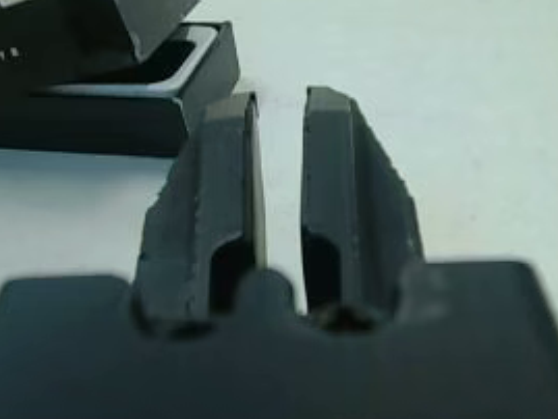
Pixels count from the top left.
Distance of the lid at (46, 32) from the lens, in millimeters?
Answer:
168 mm from the camera.
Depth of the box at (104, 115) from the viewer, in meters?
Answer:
Maybe 0.185 m.
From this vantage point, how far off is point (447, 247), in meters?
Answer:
Approximately 0.151 m.
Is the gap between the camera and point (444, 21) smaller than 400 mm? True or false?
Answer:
True
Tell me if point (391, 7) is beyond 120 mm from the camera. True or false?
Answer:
True
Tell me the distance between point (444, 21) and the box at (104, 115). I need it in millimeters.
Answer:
Close to 131 mm.
